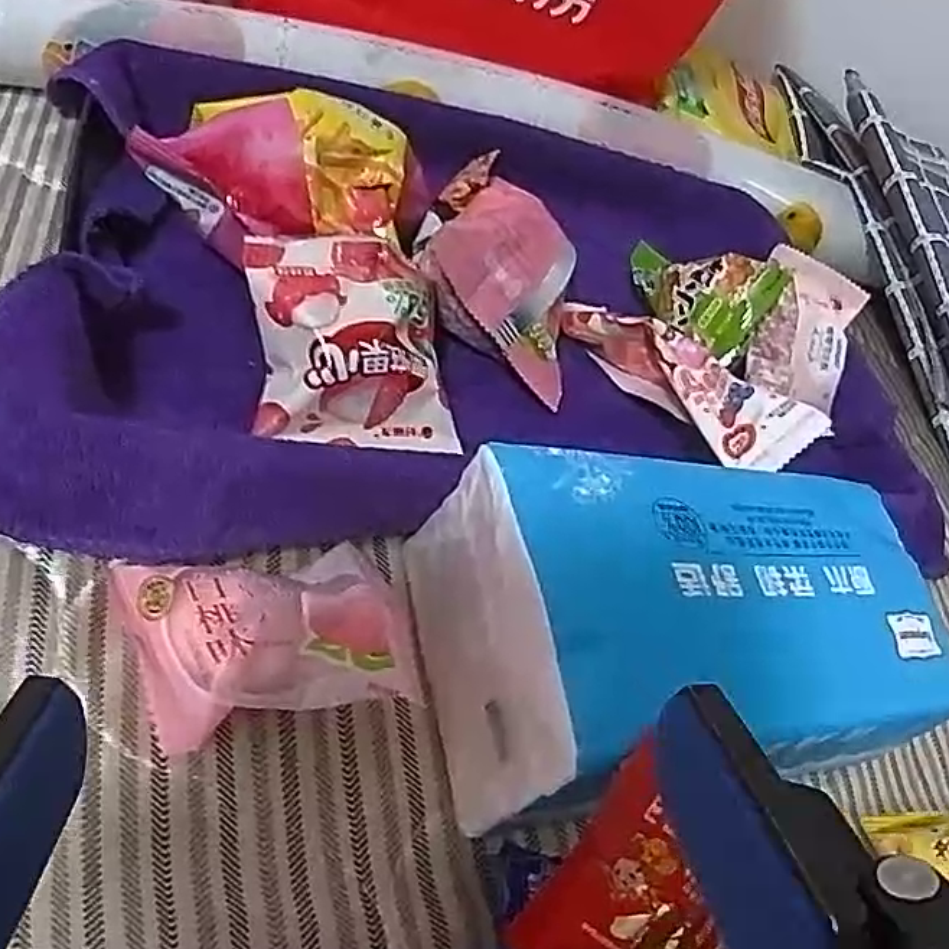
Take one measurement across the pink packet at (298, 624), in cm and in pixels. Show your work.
Actual size ≈ 6.6 cm
Opposite edges: (137, 663), (404, 599)
Size in the image = sqrt((404 - 137)^2 + (663 - 599)^2) = 275 px
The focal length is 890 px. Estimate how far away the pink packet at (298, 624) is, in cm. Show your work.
Depth = focal length * actual size / size in the image = 890 * 6.6 / 275 = 21.4 cm
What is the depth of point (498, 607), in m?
0.206
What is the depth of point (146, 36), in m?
0.327
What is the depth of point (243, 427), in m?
0.263
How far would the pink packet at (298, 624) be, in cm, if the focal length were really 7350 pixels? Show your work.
Depth = focal length * actual size / size in the image = 7350 * 6.6 / 275 = 176.4 cm
